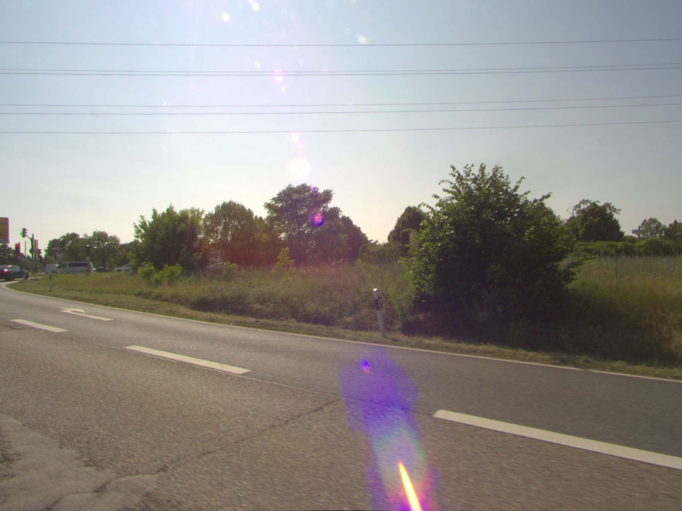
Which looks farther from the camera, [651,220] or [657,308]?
[651,220]

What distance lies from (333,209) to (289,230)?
5600 millimetres

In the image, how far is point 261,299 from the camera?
46.9 feet

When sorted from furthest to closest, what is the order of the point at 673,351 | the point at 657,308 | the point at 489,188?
the point at 489,188 → the point at 657,308 → the point at 673,351

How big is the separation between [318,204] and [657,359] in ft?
129

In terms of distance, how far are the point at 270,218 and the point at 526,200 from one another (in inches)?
1379

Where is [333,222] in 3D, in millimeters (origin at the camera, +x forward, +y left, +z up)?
(49932, 932, 3721)

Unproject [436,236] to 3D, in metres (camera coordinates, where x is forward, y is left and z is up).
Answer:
(11.65, -2.65, 0.50)

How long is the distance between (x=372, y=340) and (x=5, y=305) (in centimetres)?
1363

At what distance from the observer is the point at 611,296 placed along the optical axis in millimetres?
9878

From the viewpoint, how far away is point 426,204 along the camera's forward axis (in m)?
12.0

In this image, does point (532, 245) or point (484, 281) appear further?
point (484, 281)

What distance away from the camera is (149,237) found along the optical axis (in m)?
41.8

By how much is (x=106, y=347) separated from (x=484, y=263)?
8441 millimetres

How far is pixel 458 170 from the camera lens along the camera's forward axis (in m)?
11.4

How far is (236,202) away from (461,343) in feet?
150

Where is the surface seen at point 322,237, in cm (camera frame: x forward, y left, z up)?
(4676, 203, 194)

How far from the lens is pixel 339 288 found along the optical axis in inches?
557

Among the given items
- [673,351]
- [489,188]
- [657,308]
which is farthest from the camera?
[489,188]

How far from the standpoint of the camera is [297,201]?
45511 millimetres

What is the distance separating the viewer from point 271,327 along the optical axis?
34.3ft

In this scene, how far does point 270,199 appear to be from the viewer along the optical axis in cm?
4888
